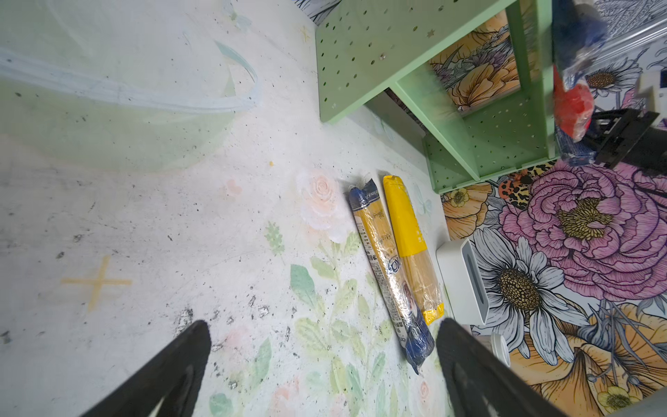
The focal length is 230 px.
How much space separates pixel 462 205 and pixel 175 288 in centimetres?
82.8

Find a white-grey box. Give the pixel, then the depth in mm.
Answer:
(464,282), 560 mm

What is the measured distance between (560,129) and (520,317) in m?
0.51

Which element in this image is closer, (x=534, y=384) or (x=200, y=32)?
(x=200, y=32)

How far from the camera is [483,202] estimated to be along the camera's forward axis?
737 millimetres

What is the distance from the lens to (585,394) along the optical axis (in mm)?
543

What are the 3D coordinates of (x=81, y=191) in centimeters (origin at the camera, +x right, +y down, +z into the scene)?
(-16.1, -0.6, 15.5)

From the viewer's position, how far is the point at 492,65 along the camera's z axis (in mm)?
618

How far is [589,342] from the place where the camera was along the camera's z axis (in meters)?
0.55

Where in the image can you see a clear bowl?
(118, 108)

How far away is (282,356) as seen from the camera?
0.748 ft

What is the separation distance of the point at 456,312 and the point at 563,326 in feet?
0.88

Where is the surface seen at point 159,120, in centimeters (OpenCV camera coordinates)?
(-14.2, -6.5, 20.2)

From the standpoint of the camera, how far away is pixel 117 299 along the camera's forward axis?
15.4 cm

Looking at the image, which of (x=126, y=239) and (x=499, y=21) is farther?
(x=499, y=21)

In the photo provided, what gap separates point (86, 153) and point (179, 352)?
0.544ft

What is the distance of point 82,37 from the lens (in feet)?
0.58

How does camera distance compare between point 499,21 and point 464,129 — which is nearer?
point 499,21

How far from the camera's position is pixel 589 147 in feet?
1.26
